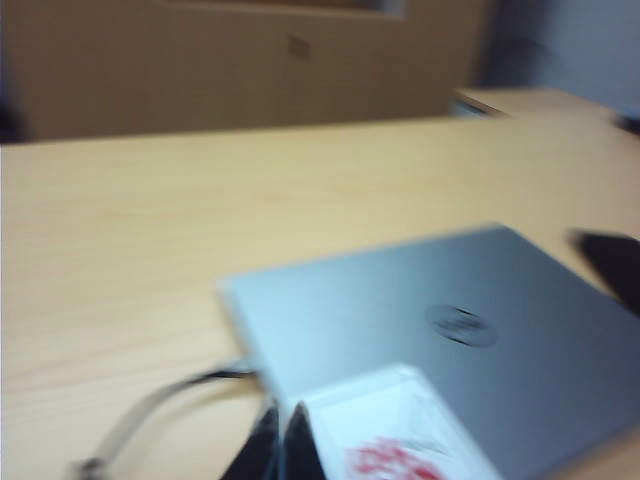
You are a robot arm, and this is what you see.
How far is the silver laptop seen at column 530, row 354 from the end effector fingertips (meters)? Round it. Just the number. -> 0.30
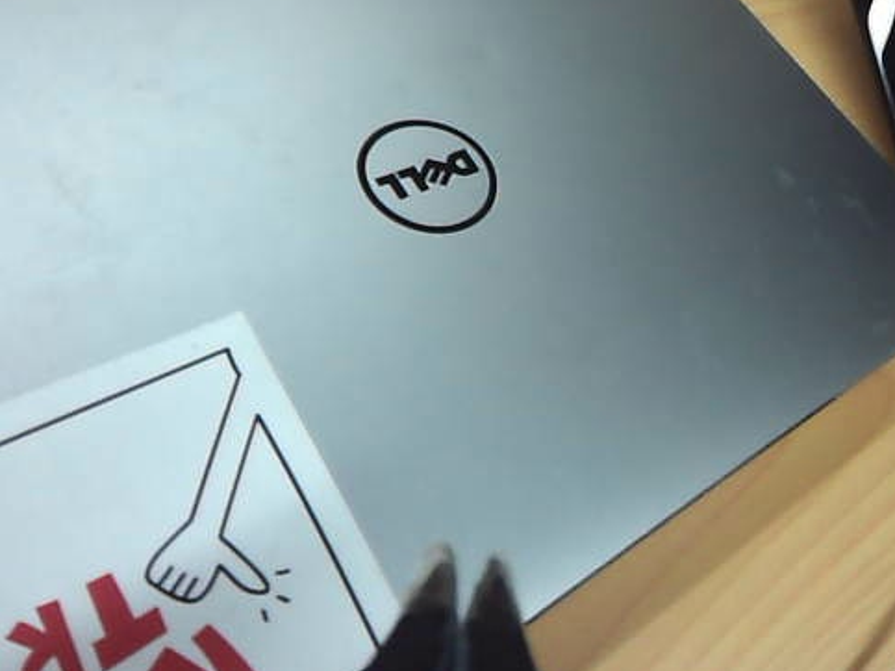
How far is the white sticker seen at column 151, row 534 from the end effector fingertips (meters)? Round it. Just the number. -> 0.11
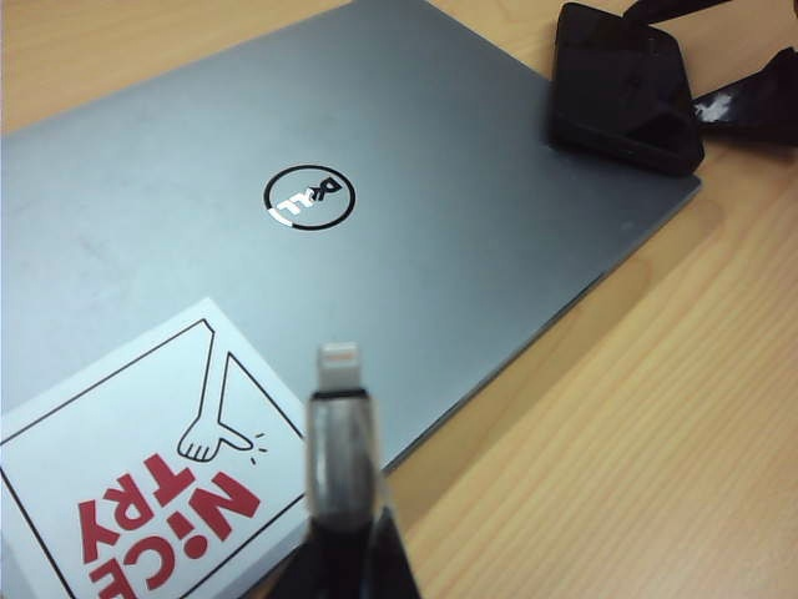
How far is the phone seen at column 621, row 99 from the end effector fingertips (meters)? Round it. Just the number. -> 0.28
